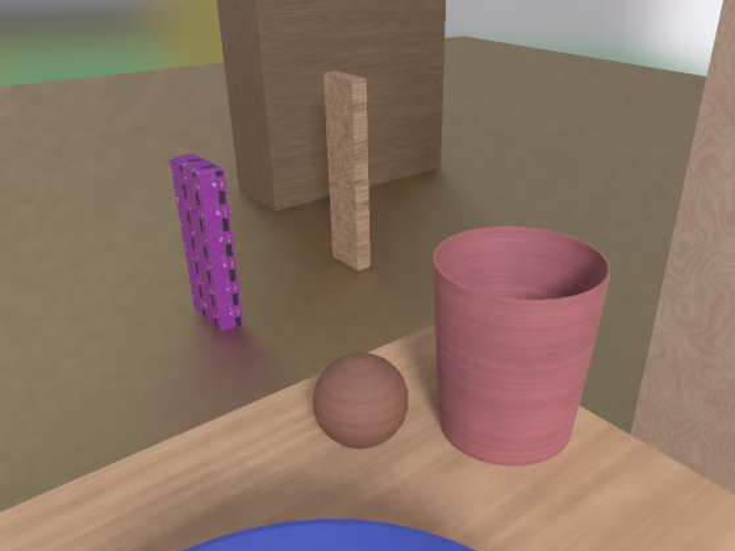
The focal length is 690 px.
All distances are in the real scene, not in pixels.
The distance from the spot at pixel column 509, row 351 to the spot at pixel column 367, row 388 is 6.3cm.
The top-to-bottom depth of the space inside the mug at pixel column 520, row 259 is 8.3cm.
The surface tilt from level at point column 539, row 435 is 86°.
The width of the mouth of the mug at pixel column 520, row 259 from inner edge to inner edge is 7.2cm.
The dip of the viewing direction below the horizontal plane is 26°.
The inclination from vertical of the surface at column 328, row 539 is 17°.
